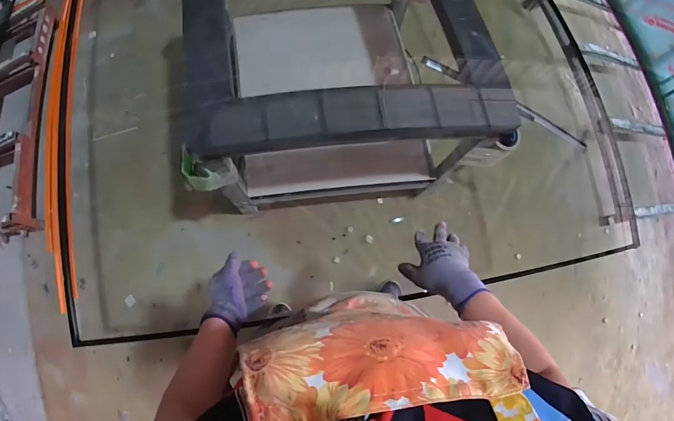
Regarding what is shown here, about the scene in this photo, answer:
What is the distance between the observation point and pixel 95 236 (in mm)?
1283

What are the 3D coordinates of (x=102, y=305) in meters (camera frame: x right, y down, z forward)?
(-0.899, 0.356, 1.258)

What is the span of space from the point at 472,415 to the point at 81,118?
5.749 ft

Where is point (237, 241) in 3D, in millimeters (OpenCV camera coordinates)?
(-354, 111, 1348)

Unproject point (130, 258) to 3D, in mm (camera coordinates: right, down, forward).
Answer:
(-770, 167, 1294)

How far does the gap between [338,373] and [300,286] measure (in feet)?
3.626

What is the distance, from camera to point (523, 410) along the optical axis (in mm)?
199

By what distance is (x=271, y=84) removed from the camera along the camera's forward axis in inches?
47.64

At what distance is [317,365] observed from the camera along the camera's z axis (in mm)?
242

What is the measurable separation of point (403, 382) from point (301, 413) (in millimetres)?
67

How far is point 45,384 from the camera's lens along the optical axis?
1135mm

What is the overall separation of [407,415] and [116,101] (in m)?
1.647

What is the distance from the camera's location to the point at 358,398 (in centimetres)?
21.5

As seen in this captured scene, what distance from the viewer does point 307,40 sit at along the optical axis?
1.224 meters

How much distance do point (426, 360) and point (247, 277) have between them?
0.433 meters

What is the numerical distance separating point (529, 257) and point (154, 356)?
1.495 metres

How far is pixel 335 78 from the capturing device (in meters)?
1.220

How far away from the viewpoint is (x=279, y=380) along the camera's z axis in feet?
0.754
